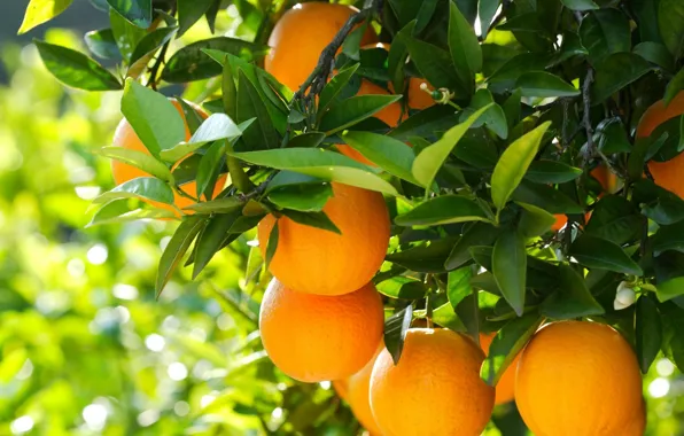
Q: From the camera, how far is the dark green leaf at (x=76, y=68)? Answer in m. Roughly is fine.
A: 1.00 metres
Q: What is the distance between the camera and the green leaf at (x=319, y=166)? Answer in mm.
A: 741 millimetres
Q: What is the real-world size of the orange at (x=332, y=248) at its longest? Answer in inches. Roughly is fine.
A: 3 inches
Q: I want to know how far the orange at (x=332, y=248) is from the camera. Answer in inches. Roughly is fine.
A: 33 inches
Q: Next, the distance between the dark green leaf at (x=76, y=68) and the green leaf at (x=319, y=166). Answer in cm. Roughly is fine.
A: 32 centimetres
